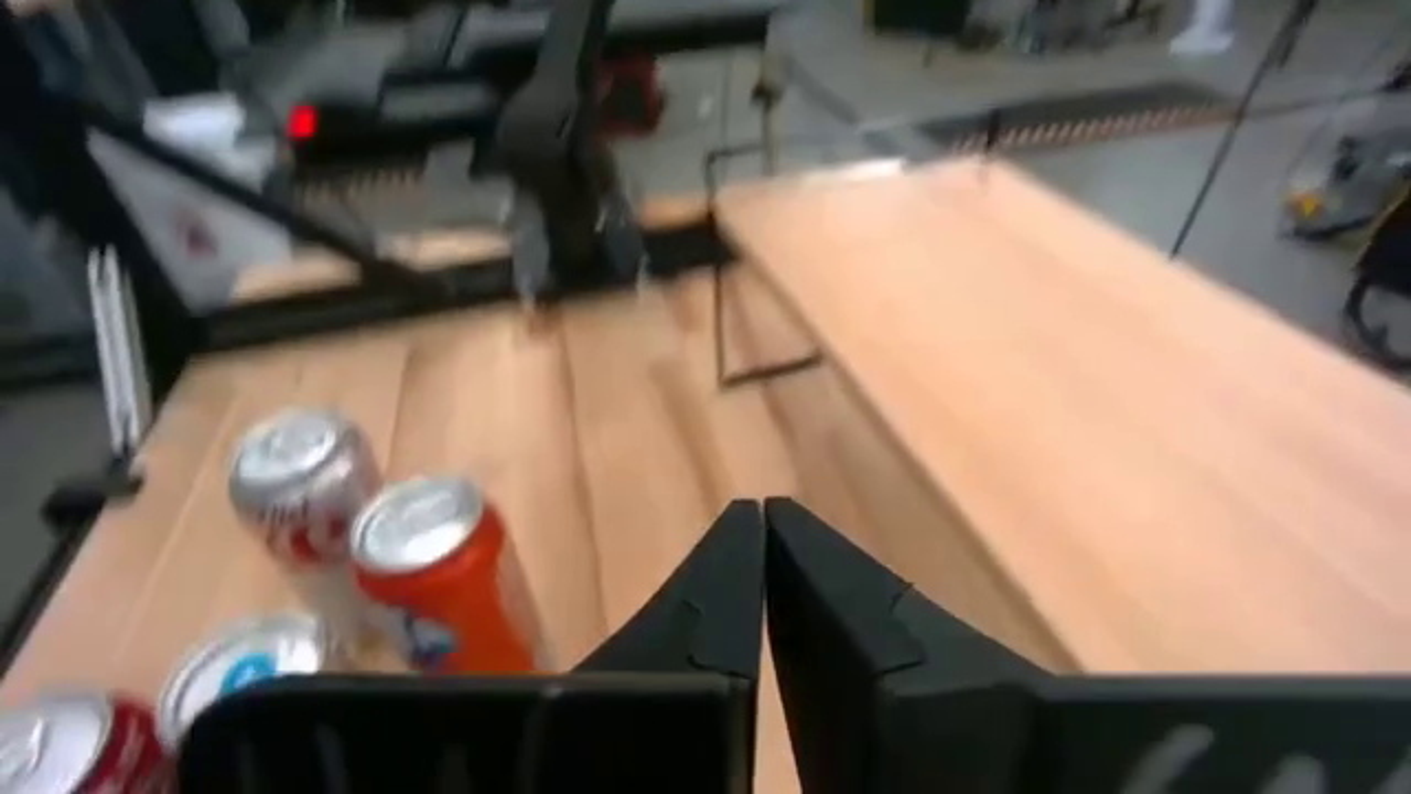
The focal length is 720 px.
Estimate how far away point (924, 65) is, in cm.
383.5
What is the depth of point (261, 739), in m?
0.04
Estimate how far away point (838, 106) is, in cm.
344.9
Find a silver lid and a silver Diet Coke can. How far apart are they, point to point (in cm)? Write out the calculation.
Silver lid: pixel (413, 526), depth: about 29.0 cm
Silver Diet Coke can: pixel (305, 477), depth: about 32.8 cm
Difference in the image plane: about 6.7 cm
Depth difference = 32.8 - 29.0 = 3.8 cm
Distance = sqrt(difference in the image plane^2 + depth difference^2) = sqrt(6.7^2 + 3.8^2) = 7.7 cm
